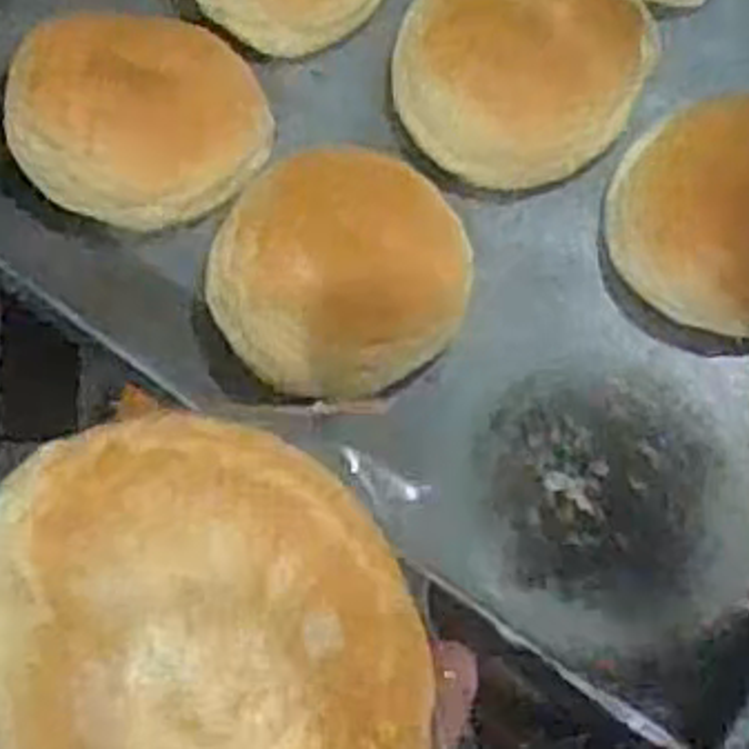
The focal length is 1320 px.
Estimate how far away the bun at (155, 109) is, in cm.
51.9
